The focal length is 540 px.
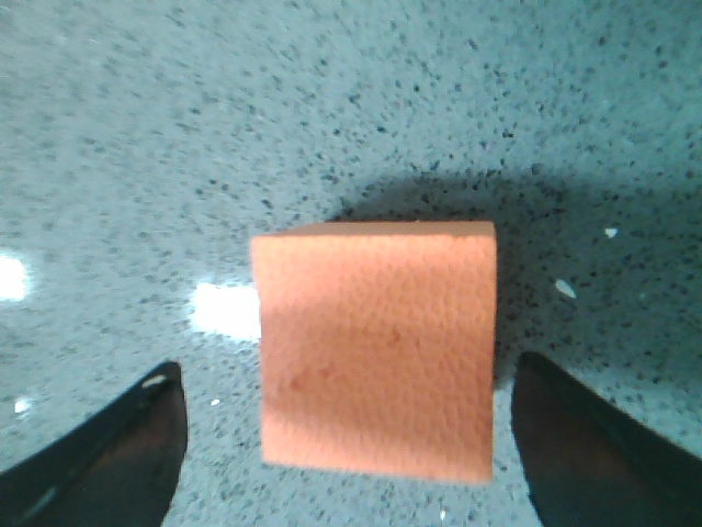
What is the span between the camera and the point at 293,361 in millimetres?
136

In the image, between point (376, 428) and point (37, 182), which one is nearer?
point (376, 428)

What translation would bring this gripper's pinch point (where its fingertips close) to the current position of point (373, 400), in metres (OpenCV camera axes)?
(0.003, 0.004, 0.015)

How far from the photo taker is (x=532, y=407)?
104 millimetres

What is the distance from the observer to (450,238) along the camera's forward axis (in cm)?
12.3

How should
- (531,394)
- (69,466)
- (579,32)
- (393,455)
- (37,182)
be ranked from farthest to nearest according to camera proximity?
(37,182)
(579,32)
(393,455)
(531,394)
(69,466)

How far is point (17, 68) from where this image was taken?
8.54 inches

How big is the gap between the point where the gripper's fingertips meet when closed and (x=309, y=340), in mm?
23

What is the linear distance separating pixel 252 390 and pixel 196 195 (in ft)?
0.252

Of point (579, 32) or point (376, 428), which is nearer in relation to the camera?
point (376, 428)

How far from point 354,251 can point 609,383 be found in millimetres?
104

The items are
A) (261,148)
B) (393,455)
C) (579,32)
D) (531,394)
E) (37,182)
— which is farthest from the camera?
(37,182)

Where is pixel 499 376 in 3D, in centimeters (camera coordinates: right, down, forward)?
(5.2, 4.3, 18.4)

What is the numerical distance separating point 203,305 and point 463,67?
0.127 meters

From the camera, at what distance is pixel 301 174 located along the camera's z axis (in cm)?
19.4

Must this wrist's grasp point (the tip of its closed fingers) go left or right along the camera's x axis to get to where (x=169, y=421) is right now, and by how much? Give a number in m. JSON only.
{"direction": "left", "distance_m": 0.036}

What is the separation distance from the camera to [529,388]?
0.343 ft

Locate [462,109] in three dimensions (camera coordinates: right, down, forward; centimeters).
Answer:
(3.8, -4.6, 17.8)

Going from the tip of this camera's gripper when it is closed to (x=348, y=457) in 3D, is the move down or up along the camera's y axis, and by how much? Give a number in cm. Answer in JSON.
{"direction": "down", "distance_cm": 2.0}

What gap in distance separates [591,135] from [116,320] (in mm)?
187

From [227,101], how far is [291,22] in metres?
0.036

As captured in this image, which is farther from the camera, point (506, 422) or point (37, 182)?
point (37, 182)

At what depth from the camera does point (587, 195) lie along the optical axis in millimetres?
171

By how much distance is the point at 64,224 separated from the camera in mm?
220

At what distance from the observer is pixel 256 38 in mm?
192

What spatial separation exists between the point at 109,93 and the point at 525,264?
6.53 inches

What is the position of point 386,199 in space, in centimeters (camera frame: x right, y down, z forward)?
(1.4, -1.8, 18.7)
